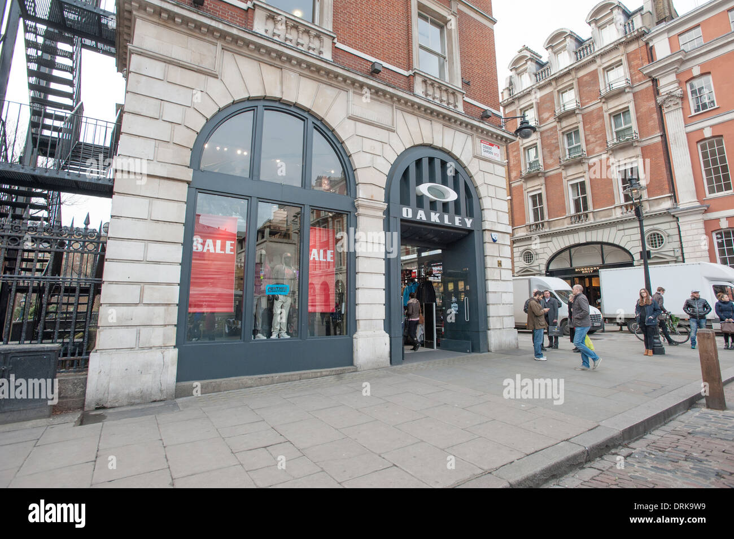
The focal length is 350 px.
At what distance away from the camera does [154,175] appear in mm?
6262

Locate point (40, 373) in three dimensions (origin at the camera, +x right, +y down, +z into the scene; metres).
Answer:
(-4.70, 1.51, 4.98)

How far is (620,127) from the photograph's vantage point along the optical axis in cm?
2530

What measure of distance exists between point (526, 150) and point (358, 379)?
30.9m

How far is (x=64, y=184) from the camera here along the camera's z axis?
7.21 m

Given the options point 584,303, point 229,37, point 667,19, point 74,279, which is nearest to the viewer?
point 74,279

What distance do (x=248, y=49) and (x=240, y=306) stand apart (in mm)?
5543

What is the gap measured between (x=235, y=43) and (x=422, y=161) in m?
5.51

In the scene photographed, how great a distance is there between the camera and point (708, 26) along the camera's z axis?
21594 mm

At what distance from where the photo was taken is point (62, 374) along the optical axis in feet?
18.5

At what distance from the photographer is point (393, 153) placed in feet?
31.1

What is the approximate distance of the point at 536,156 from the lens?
99.5 feet

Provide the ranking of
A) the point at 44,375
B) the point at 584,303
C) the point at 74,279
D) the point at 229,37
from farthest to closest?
the point at 584,303 > the point at 229,37 > the point at 74,279 > the point at 44,375

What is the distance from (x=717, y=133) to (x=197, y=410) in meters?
30.3

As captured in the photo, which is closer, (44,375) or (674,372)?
(44,375)

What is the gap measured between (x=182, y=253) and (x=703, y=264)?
2185 centimetres

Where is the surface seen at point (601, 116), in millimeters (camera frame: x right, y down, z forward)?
(17674, -11555, 26094)

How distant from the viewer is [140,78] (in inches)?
251

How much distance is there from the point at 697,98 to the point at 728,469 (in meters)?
28.3

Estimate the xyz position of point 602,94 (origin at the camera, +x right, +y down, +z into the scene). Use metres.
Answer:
(17.51, -13.00, 25.67)

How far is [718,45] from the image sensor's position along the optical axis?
20.9 m

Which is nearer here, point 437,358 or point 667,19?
point 437,358

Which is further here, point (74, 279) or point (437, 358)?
point (437, 358)
